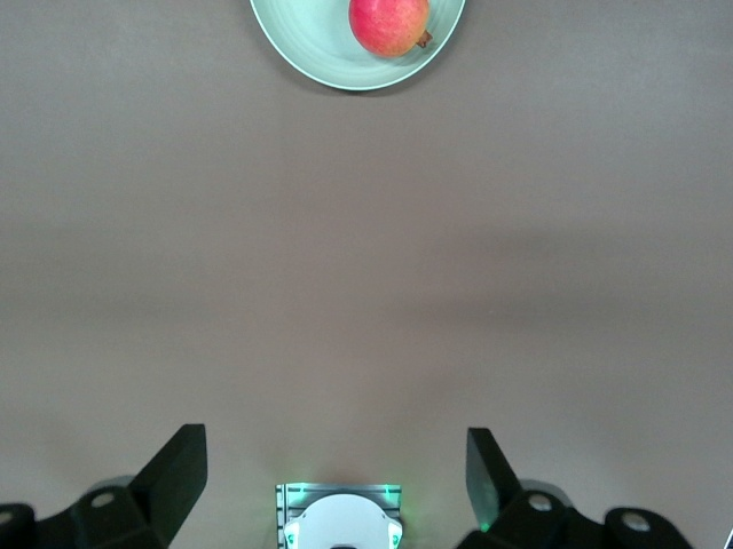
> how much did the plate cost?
i can't tell the plate's price from a photo.
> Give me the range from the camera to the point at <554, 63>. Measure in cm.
49.3 cm.
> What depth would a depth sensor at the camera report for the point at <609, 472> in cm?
68.9 cm.
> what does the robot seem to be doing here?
it may be getting ready to pick up the reddish fruit or move it off the plate, though the photo alone doesn't make the task certain.
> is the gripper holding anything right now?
no, its black fingers are open with nothing gripped between them.
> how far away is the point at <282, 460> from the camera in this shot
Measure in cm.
66.4 cm.
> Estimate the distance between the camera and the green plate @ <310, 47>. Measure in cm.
47.4 cm.
